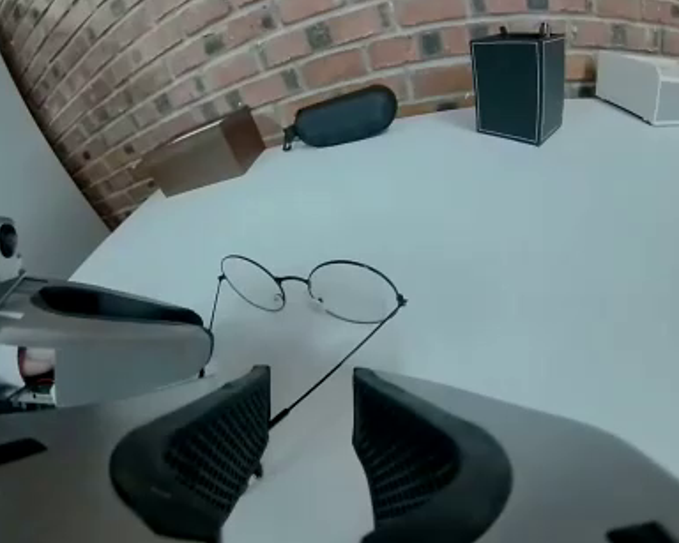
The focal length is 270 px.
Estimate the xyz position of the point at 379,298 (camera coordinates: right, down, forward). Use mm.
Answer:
(28, 19, 189)

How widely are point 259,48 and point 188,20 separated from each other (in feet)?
0.494

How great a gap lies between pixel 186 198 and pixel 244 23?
0.330 m

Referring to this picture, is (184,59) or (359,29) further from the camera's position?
(184,59)

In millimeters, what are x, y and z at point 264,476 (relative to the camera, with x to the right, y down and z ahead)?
(-38, 114, 127)

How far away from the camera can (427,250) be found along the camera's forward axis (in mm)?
205

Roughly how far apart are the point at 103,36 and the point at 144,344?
2.249ft

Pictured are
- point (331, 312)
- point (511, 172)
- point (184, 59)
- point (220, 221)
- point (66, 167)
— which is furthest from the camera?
point (66, 167)

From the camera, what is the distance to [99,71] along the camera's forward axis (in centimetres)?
35.6

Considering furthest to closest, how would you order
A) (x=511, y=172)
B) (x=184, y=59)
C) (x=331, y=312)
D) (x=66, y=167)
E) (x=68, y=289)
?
(x=66, y=167), (x=184, y=59), (x=511, y=172), (x=331, y=312), (x=68, y=289)

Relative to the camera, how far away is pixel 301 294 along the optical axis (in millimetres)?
209

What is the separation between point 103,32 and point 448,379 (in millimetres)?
784

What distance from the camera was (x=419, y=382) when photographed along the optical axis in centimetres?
14.6

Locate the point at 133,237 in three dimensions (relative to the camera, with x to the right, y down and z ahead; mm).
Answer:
(-352, -50, 378)

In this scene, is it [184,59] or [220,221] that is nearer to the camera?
[220,221]

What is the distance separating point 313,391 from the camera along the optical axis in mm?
156

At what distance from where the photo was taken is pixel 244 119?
1.390 feet

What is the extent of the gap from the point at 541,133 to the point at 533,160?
4.0cm

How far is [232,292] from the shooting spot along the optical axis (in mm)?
229

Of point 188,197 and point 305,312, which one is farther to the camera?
point 188,197

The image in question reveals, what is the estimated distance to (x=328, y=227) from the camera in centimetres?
25.7

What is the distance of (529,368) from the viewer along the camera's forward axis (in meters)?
0.131

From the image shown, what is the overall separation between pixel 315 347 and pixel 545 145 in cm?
33.1
